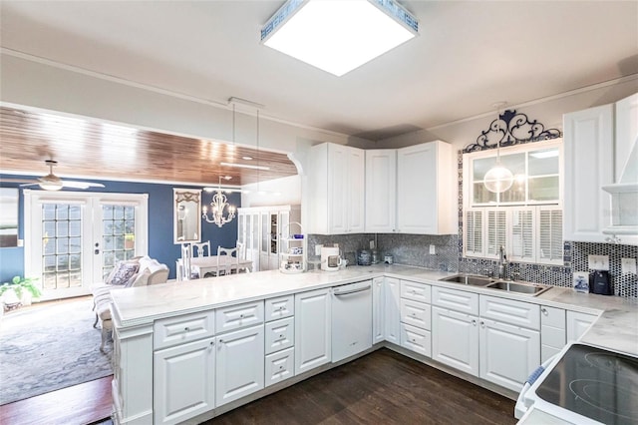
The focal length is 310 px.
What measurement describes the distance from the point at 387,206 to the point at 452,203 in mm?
727

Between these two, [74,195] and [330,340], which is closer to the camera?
[330,340]

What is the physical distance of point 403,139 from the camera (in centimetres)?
401

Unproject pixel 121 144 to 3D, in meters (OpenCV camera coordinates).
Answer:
(-2.27, -0.78, 3.53)

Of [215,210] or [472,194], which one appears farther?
[215,210]

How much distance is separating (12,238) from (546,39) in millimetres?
8013

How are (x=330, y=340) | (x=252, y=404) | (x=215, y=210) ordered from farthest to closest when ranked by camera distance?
(x=215, y=210)
(x=330, y=340)
(x=252, y=404)

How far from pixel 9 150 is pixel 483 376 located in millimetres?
5720

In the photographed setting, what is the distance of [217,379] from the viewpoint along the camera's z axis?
2281mm

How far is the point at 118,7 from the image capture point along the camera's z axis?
1570mm

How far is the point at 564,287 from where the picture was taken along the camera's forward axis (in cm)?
270

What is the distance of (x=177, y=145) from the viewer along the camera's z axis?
355 centimetres

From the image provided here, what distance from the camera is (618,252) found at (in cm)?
243

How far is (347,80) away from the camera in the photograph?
7.89ft

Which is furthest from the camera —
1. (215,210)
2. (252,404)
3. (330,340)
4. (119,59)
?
(215,210)

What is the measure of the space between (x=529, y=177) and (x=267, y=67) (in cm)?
260

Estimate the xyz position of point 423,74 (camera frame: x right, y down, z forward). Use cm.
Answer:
(78, -103, 231)

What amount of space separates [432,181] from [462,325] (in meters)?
1.48

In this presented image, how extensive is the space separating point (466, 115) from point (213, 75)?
253 cm

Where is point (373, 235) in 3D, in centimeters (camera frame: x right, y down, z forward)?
(76, 33, 434)

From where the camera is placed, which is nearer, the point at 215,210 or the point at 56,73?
the point at 56,73

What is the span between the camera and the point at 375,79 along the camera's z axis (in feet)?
7.84

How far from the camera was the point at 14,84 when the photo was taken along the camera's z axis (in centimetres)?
199
